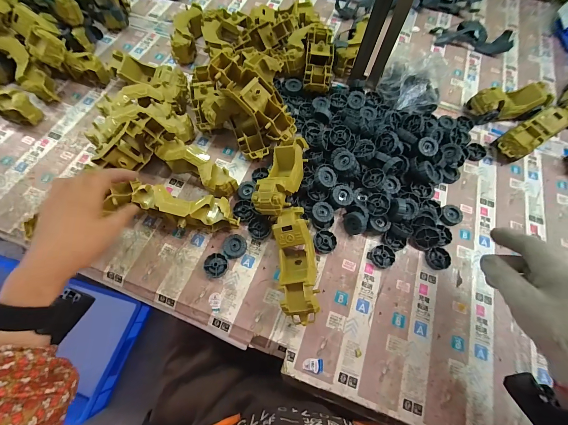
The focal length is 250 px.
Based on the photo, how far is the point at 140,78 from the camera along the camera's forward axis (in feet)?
1.771

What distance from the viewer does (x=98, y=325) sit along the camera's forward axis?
84.0 centimetres

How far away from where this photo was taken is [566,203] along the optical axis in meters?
0.472

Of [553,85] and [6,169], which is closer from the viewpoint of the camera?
[6,169]

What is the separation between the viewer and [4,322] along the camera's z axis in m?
0.232

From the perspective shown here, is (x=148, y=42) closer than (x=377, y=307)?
No

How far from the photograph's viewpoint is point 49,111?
20.71 inches

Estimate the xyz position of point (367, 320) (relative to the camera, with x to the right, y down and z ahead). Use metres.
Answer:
(0.130, 0.168, 0.392)

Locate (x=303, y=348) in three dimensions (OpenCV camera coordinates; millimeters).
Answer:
(28, 203, 373)

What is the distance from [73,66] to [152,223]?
16.46 inches

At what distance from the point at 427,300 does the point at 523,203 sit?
274mm

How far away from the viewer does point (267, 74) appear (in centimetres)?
45.7

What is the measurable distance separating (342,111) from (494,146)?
0.325 metres

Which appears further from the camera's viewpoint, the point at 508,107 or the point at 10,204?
the point at 508,107

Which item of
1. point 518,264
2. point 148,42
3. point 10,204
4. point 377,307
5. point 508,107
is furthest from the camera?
point 148,42

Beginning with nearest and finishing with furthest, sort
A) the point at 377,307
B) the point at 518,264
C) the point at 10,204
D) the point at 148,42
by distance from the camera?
the point at 518,264, the point at 377,307, the point at 10,204, the point at 148,42

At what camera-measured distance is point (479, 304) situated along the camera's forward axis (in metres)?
0.410

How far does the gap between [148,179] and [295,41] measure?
0.440 m

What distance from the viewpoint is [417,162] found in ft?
1.506

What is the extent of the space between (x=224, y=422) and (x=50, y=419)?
21.2 cm

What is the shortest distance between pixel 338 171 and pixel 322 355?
300 millimetres

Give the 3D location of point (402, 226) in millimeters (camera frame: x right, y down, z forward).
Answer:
(205, 24, 433)

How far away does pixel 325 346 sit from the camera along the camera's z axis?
1.232 ft
